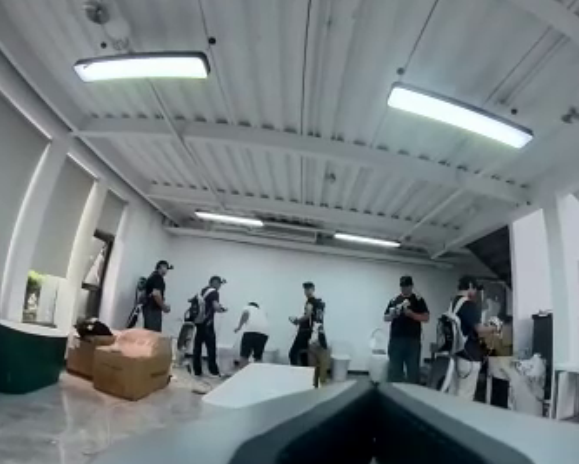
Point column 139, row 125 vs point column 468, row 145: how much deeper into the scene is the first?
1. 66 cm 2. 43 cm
1
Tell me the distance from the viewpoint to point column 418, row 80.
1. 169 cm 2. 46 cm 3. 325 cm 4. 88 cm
1
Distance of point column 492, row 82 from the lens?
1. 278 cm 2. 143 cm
2
